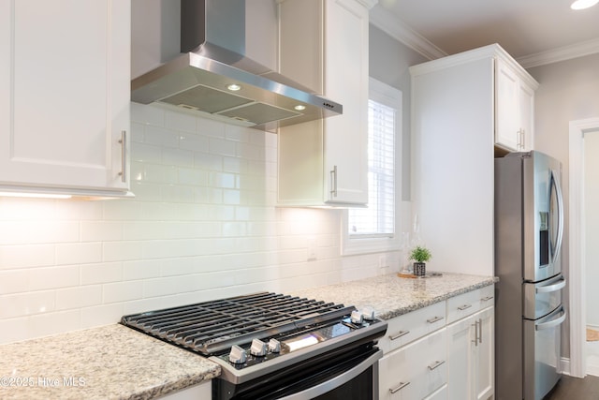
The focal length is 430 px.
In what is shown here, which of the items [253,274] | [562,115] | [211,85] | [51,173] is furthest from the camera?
[562,115]

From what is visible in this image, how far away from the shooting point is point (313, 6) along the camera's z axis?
2.23m

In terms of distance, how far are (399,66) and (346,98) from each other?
127cm

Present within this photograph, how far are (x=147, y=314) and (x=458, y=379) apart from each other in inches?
73.5

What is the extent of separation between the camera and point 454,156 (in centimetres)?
329

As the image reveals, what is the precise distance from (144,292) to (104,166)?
0.67 meters

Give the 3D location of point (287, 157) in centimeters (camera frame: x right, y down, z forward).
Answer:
(-6, -23, 235)

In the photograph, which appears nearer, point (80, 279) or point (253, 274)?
point (80, 279)

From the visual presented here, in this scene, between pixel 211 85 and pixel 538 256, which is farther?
pixel 538 256

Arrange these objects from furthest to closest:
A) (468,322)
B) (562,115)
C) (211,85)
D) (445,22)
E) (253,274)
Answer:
(562,115)
(445,22)
(468,322)
(253,274)
(211,85)

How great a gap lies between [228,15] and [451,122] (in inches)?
80.3

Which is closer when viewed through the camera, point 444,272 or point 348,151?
point 348,151

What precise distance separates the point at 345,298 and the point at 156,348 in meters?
1.14

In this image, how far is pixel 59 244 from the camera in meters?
1.57

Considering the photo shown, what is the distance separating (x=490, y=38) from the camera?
141 inches

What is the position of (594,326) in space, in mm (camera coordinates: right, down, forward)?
(3560, 1523, 5234)

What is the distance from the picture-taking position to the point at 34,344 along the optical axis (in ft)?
4.75

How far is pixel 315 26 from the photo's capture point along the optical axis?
222 centimetres

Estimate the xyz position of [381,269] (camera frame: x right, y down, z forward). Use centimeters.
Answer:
(59, 50, 312)

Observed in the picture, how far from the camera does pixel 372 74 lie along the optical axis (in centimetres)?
311

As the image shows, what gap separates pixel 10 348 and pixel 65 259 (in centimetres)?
33

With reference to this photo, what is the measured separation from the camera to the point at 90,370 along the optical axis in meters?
1.21

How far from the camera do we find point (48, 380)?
1138 mm
